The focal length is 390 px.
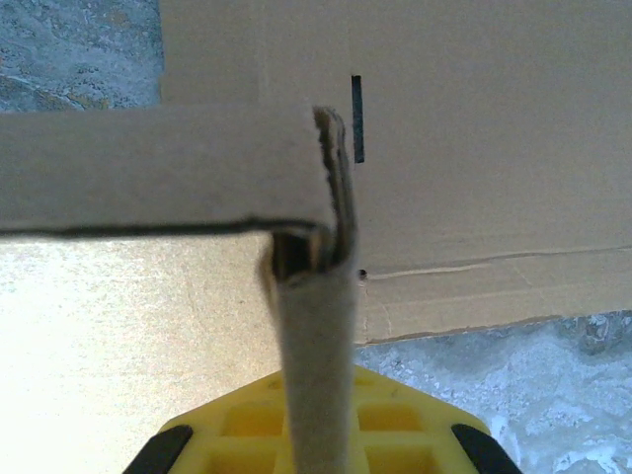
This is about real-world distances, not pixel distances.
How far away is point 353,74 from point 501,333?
158mm

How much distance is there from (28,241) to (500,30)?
0.25m

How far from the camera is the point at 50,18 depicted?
15.4 cm

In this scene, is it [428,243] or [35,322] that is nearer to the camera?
[35,322]

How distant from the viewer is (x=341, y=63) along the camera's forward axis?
184mm

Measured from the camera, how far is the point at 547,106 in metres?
0.21

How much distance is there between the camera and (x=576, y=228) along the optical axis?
0.22 metres

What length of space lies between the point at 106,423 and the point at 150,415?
1.8 centimetres

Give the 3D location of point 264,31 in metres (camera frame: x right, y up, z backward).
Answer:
(-0.024, 0.094, -0.175)

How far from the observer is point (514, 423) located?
21.5 centimetres

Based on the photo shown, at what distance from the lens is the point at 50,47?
154 mm

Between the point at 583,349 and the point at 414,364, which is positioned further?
the point at 583,349

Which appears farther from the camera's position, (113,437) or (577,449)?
(577,449)

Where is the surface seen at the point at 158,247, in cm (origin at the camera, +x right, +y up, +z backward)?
(-6.7, -0.4, -16.2)

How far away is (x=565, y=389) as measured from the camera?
22.3 cm

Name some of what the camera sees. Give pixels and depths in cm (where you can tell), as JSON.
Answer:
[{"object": "folded wall strip", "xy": [314, 346]}, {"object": "yellow palm", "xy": [395, 434], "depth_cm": 6.1}]

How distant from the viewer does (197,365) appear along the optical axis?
17.1 centimetres

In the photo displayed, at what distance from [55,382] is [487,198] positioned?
22.0cm
